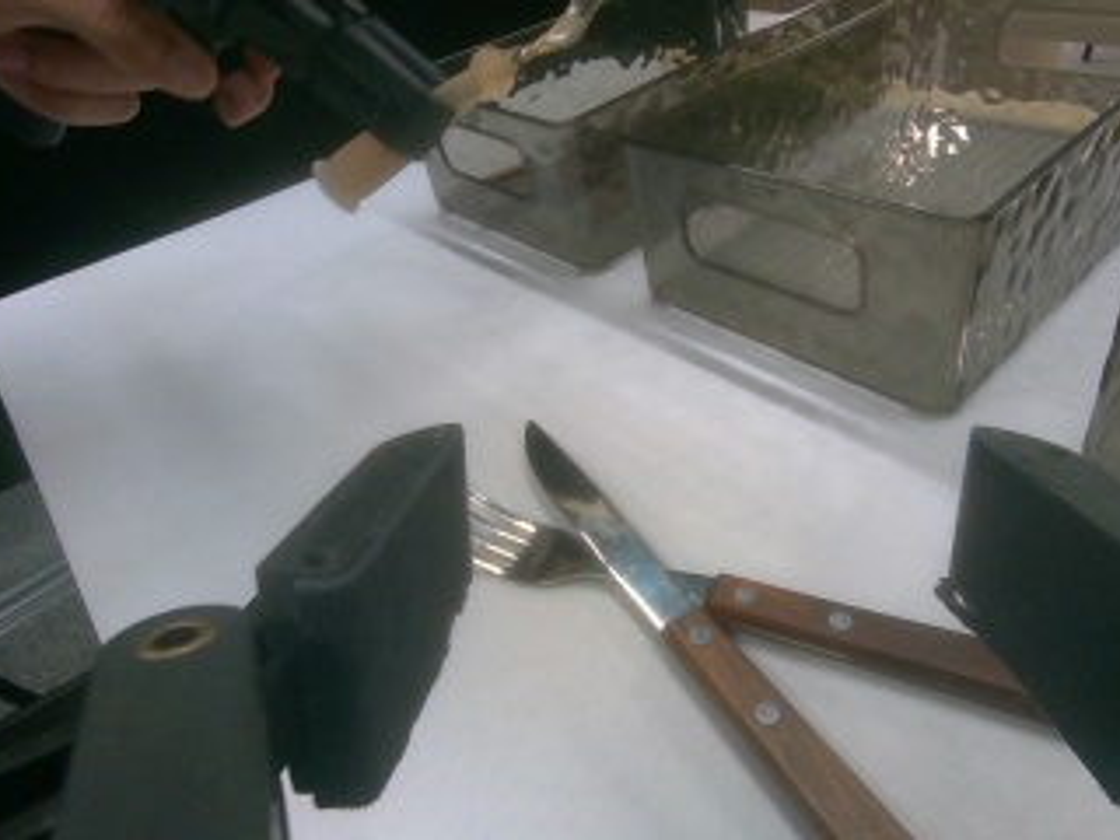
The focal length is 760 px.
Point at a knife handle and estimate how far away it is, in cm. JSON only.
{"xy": [841, 806], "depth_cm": 16.5}
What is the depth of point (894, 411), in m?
0.27
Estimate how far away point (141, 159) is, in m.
1.07
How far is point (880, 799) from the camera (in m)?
0.18
